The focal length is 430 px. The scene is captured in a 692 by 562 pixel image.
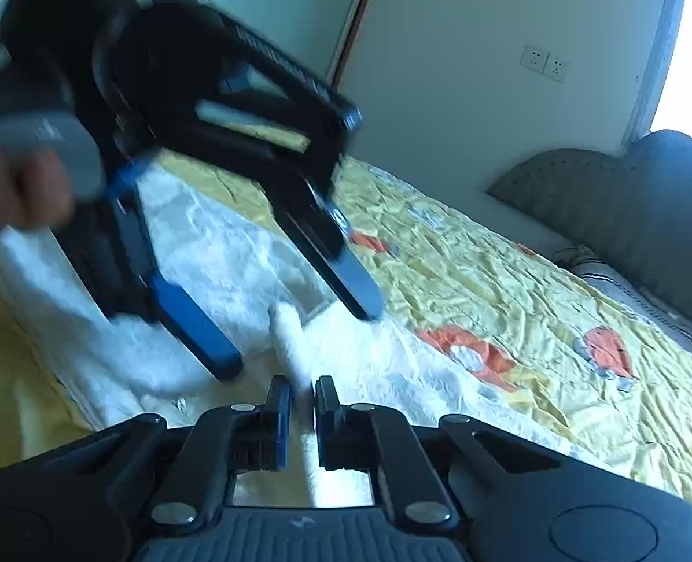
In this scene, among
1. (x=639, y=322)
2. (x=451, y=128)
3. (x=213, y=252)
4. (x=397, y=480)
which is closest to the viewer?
(x=397, y=480)

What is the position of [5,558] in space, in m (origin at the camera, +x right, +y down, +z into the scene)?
(-0.044, 0.037, 0.035)

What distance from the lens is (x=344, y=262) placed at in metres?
0.162

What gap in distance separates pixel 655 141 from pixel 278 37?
1.339 meters

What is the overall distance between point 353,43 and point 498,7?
623mm

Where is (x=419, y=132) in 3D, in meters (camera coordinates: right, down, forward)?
(0.292, -0.576, 1.602)

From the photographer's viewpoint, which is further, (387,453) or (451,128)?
(451,128)

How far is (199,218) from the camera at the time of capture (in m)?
0.368

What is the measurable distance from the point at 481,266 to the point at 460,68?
1191 millimetres

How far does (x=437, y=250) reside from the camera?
597mm

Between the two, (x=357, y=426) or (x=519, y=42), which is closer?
(x=357, y=426)

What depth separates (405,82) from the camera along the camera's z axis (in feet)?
5.164

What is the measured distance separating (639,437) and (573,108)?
52.82 inches

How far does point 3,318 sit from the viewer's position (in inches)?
7.82

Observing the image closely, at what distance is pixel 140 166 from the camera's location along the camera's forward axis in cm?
14.7

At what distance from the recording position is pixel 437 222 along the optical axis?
72.1 centimetres

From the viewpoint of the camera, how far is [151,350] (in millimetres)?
212

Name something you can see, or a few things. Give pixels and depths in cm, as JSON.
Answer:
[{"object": "dark padded headboard", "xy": [654, 222], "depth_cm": 121.6}]
